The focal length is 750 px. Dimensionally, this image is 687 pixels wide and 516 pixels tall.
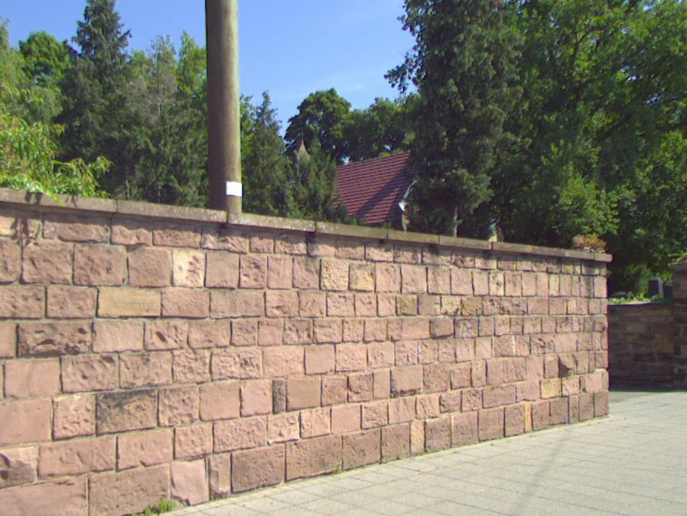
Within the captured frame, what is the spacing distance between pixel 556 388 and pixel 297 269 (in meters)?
4.27

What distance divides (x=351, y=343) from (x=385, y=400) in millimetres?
653

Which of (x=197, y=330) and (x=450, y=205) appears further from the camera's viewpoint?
(x=450, y=205)

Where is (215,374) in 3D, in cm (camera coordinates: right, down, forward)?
(-90, 78, 517)

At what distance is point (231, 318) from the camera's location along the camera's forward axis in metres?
5.27

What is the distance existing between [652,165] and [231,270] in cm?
2736

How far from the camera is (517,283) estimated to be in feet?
27.2

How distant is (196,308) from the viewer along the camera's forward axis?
5.04 metres

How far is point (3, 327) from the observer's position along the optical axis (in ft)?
13.1

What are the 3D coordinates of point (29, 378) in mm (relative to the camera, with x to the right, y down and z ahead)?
(-1796, 664, 4097)

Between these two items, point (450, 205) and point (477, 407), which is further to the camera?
point (450, 205)

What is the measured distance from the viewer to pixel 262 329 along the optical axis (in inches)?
216

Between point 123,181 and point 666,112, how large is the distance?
81.4 ft

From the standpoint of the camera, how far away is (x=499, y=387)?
7921 millimetres

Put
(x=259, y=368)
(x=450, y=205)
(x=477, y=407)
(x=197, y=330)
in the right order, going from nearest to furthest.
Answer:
(x=197, y=330)
(x=259, y=368)
(x=477, y=407)
(x=450, y=205)

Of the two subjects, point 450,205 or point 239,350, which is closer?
point 239,350

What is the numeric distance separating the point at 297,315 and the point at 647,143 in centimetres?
2975

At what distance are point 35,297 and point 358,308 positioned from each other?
2900mm

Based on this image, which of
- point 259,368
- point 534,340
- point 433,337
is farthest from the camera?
point 534,340

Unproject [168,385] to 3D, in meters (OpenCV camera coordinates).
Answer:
(-1.15, 0.81, 4.82)

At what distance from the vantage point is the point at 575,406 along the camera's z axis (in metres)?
9.14

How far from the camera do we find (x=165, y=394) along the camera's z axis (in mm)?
4790

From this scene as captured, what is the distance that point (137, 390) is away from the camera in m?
4.64
